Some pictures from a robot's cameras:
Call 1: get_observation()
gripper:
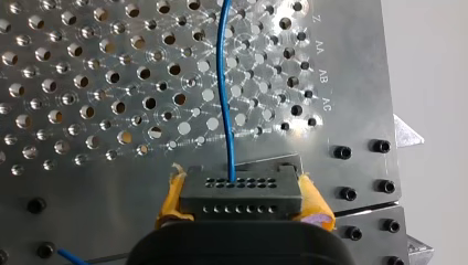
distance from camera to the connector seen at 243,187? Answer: 4.5 in
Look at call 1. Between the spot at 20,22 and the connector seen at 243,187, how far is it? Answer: 7.5 in
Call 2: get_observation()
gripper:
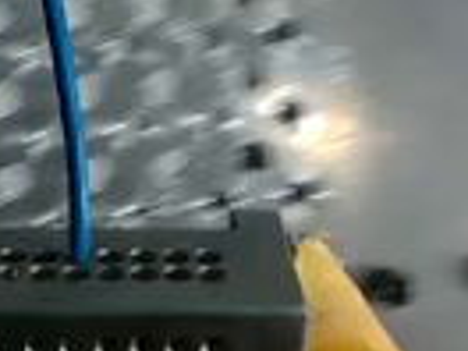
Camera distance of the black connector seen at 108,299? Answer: 4.3 in
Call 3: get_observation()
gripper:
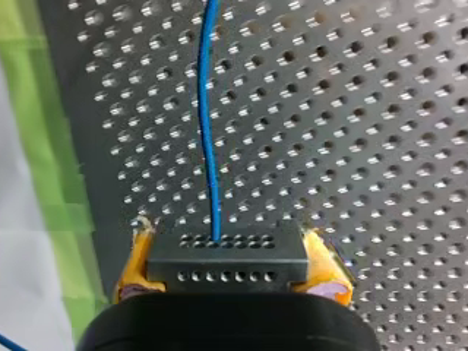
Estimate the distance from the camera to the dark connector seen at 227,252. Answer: 4.3 in
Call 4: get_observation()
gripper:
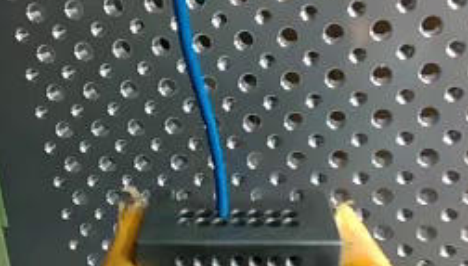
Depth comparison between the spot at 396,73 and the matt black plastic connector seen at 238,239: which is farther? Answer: The spot at 396,73
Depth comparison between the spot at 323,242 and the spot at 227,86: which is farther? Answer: The spot at 227,86
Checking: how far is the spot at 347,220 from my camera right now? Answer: 4.9 in
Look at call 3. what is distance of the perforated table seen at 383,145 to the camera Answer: 11.3 in
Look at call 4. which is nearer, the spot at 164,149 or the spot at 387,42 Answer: The spot at 387,42
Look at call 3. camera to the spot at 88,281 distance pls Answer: 14.8 in
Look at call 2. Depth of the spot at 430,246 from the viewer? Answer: 10.8 in
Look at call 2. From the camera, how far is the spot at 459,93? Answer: 10.7 in
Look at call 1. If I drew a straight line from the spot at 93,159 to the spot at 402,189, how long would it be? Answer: 9.3 in
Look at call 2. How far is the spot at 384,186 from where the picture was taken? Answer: 10.7 in
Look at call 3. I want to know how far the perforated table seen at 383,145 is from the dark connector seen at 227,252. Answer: 8.2 in
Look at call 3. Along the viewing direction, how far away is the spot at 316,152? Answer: 11.7 in
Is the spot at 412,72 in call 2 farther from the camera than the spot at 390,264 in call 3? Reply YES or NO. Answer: NO
